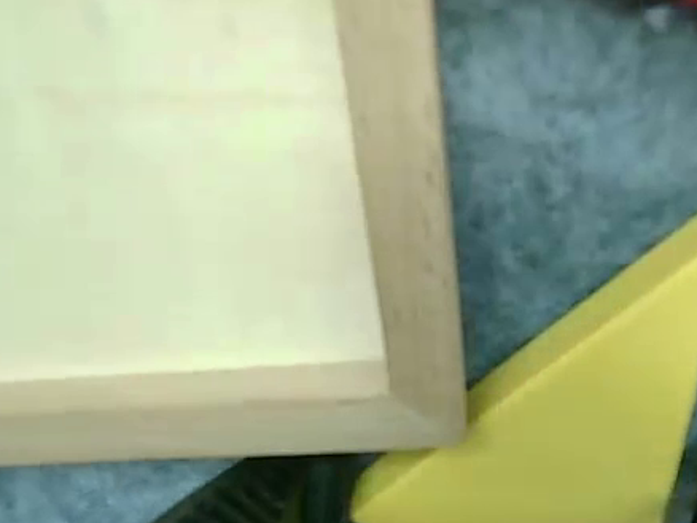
the yellow triangle near 560,449 camera depth ... 10.1 cm.
the surface at 293,216 depth (from camera) ... 9.4 cm.
depth reading for the surface at 271,417 ... 9.9 cm.
the surface at 212,116 depth (from camera) ... 8.9 cm.
estimated depth of the surface at 634,271 ... 9.3 cm.
the surface at 124,45 depth (from camera) ... 8.6 cm.
